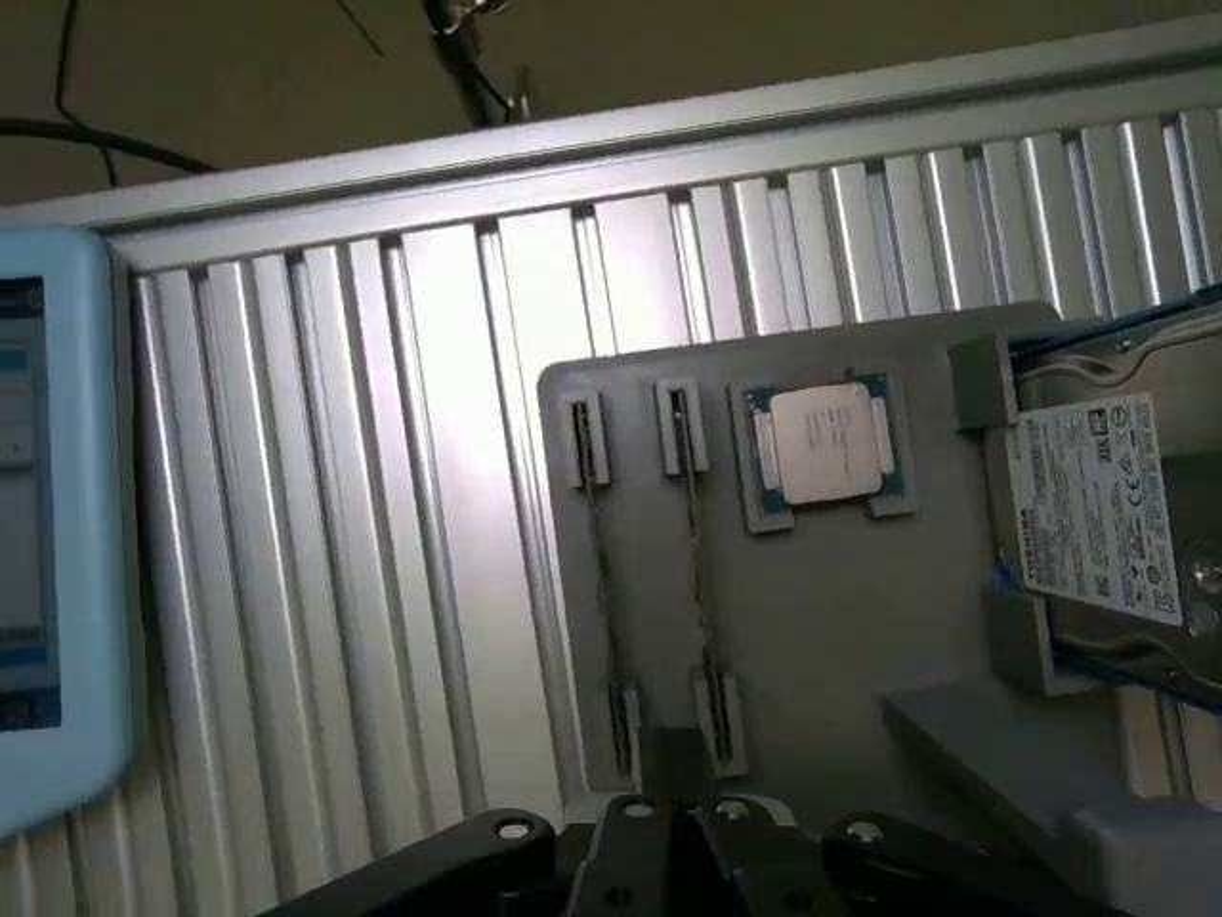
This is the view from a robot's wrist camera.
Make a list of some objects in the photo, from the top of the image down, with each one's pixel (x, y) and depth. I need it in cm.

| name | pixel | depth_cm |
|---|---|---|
| gray plastic tray | [816, 621] | 29.1 |
| light blue tablet | [71, 658] | 26.4 |

